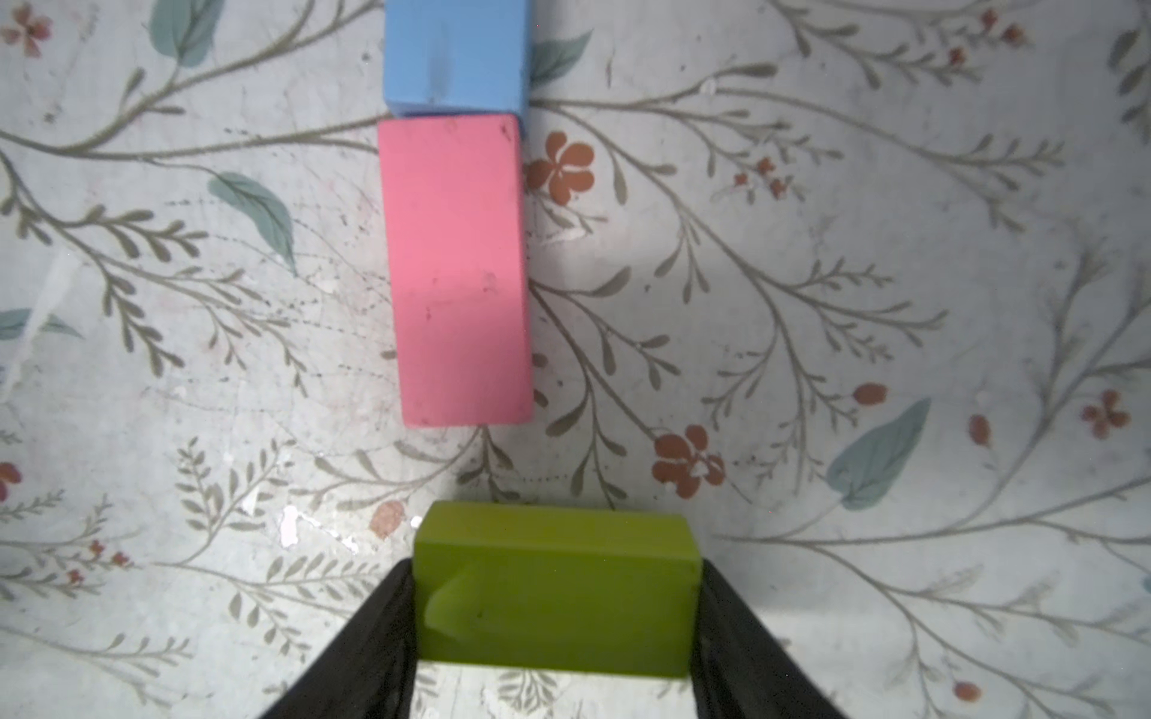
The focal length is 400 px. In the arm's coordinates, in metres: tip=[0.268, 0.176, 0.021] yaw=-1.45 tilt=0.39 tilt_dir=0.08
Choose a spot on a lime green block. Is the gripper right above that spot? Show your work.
Lime green block: at (553, 590)
Where the gripper would land: (560, 582)
Gap right in the image ≈ -0.001 m
Gap up in the image ≈ 0.005 m
Image right, in the arm's axes = (cos(yaw), sin(yaw)) = (cos(-1.45), sin(-1.45)) = (0.121, -0.993)
Image up, in the arm's axes = (-sin(yaw), cos(yaw)) = (0.993, 0.121)
Move = gap right × image right + gap up × image up = -0.001 × (0.121, -0.993) + 0.005 × (0.993, 0.121) = (0.005, 0.002) m
New position = tip + move = (0.268, 0.176) + (0.005, 0.002) = (0.273, 0.178) m
Length of the move = √(0.005² + 0.002²) = 0.005 m
Lined up (within 0.02 m)? 0.005 < 0.02, so yes
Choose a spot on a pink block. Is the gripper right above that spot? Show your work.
Pink block: at (458, 266)
Where the gripper would land: (560, 582)
Gap right in the image ≈ -0.022 m
Gap up in the image ≈ 0.067 m
Image right, in the arm's axes = (cos(yaw), sin(yaw)) = (cos(-1.45), sin(-1.45)) = (0.121, -0.993)
Image up, in the arm's axes = (-sin(yaw), cos(yaw)) = (0.993, 0.121)
Move = gap right × image right + gap up × image up = -0.022 × (0.121, -0.993) + 0.067 × (0.993, 0.121) = (0.064, 0.030) m
New position = tip + move = (0.268, 0.176) + (0.064, 0.030) = (0.332, 0.206) m
Length of the move = √(0.064² + 0.030²) = 0.071 m
Lined up (within 0.02 m)? 0.071 ≥ 0.02, so no
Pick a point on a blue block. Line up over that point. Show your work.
Blue block: at (454, 56)
Where the gripper would land: (560, 582)
Gap right in the image ≈ -0.021 m
Gap up in the image ≈ 0.106 m
Image right, in the arm's axes = (cos(yaw), sin(yaw)) = (cos(-1.45), sin(-1.45)) = (0.121, -0.993)
Image up, in the arm's axes = (-sin(yaw), cos(yaw)) = (0.993, 0.121)
Move = gap right × image right + gap up × image up = -0.021 × (0.121, -0.993) + 0.106 × (0.993, 0.121) = (0.103, 0.034) m
New position = tip + move = (0.268, 0.176) + (0.103, 0.034) = (0.371, 0.210) m
Length of the move = √(0.103² + 0.034²) = 0.108 m
Lined up to begin with (within 0.02 m)? 0.108 ≥ 0.02, so no
